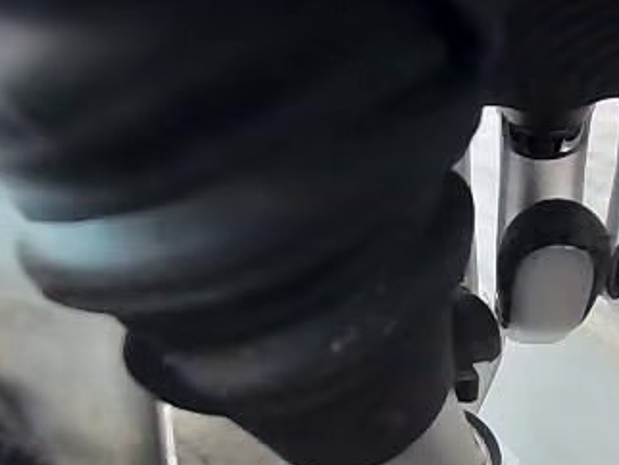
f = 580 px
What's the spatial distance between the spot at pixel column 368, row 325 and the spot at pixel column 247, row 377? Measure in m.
Around 0.016 m.

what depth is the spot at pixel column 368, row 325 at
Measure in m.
Around 0.063 m.

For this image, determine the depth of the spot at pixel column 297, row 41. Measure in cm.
Around 5.5 cm.

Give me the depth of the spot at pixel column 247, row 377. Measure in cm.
Around 6.8 cm.

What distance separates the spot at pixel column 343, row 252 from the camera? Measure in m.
Around 0.062 m.

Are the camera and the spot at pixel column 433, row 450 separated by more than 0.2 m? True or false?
False.

